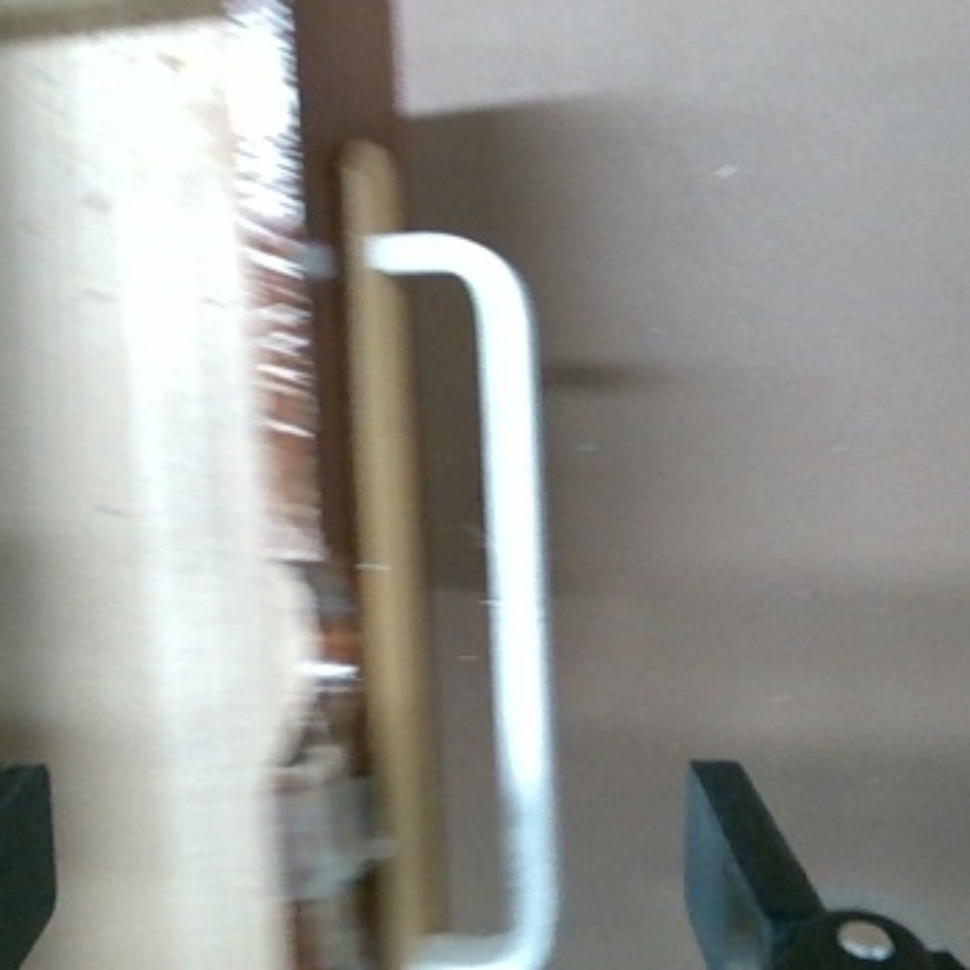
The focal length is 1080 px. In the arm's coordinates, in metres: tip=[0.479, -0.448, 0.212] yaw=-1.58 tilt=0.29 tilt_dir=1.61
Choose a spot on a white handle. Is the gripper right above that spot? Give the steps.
White handle: pixel (446, 965)
Going straight down, the gripper lands at: (591, 510)
Error right in the picture ≈ -0.009 m
Error up in the picture ≈ -0.070 m
Picture right, in the arm's axes = (cos(yaw), sin(yaw)) = (cos(-1.58), sin(-1.58)) = (-0.009, -1.000)
Picture up, in the arm's axes = (-sin(yaw), cos(yaw)) = (1.000, -0.009)
Move = error right × picture right + error up × picture up = -0.009 × (-0.009, -1.000) + (-0.070) × (1.000, -0.009) = (-0.070, 0.010) m
Target = tip + move = (0.479, -0.448) + (-0.070, 0.010) = (0.409, -0.438) m
Length of the move = √((-0.070)² + 0.010²) = 0.071 m
Lined up (within 0.02 m)? 0.071 ≥ 0.02, so no
